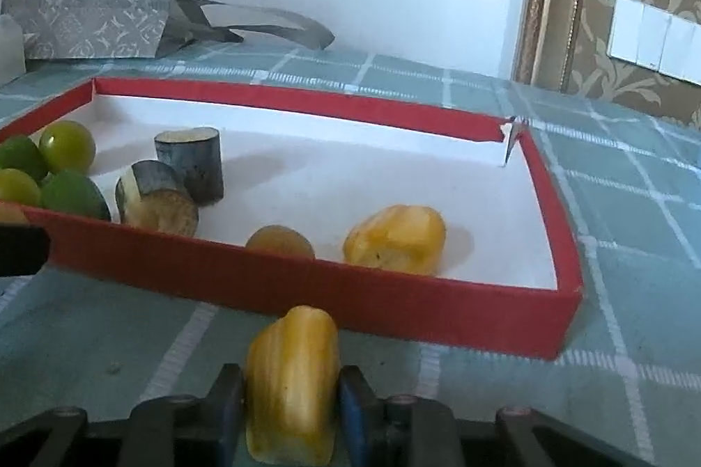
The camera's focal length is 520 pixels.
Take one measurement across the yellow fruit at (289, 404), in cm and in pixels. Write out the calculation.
Actual size ≈ 4.4 cm
Opposite edges: (285, 464), (297, 306)
Apparent size = √((297 - 285)² + (464 - 306)²) = 158 px
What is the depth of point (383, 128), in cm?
34.6
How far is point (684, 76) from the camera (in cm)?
56.7
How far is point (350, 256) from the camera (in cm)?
22.7
